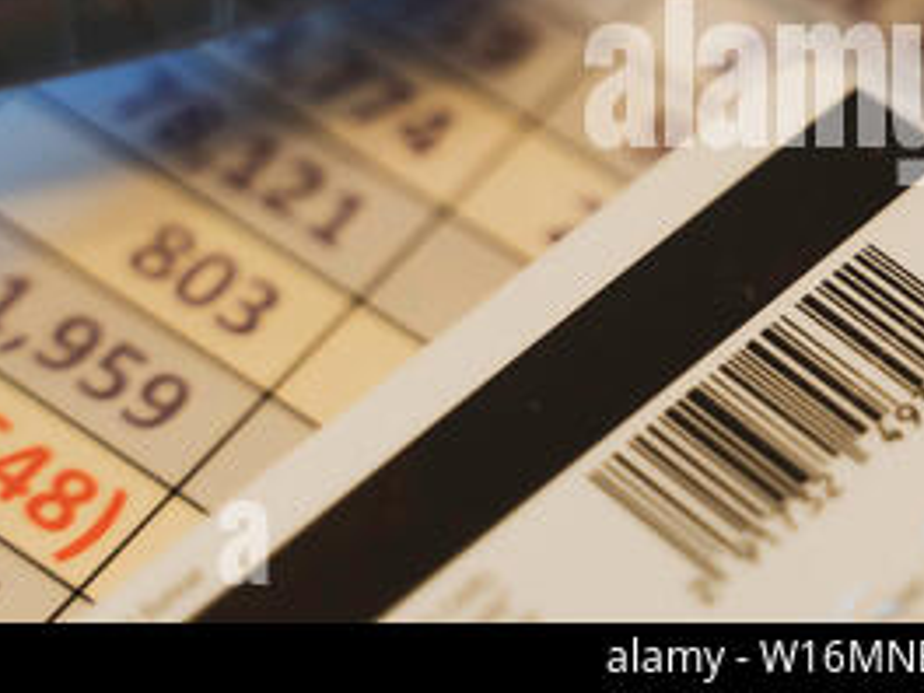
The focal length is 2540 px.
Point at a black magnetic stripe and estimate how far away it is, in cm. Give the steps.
Pixel: (572, 390)
Endpoints: (201, 621), (915, 152)
Span in the image = √((915 − 201)² + (621 − 152)²) = 854 px
True span ≈ 6.0 cm
Distance = focal length × true span / span in the image = 2540 × 6.0 / 854 = 17.8 cm
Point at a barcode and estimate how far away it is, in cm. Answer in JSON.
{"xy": [796, 411], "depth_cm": 17.7}
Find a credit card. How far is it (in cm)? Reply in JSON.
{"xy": [824, 435], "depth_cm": 17.6}
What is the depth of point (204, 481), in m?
0.184
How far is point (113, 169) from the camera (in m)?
0.197
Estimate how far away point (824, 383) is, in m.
0.178
